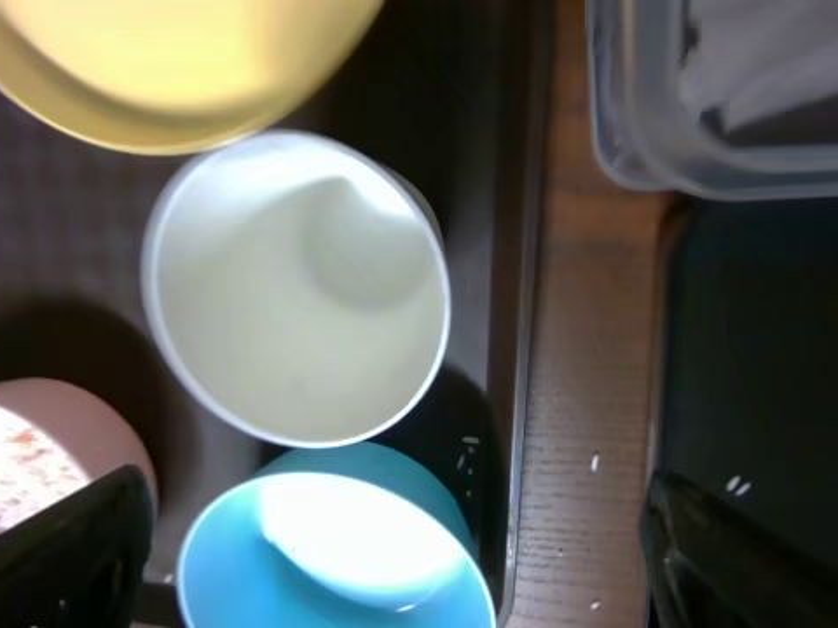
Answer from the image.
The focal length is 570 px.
Toward which side of the image, left or right, must the black tray seen at (814, 349) move to be horizontally centred?
left

Is the cup seen at (299, 288) off the gripper's direction of travel by a distance of at most 1 centimeter? Reply YES or NO.
NO

Take the cup seen at (299, 288) as the reference point: in the frame, is the blue bowl seen at (334, 550) up or down from it?
down

in the photo, does the blue bowl seen at (334, 550) have to go down or up to get to the black tray seen at (814, 349)?
up

The blue bowl seen at (334, 550): which way does the black tray seen at (814, 349) have to move to get there, right or left?
left

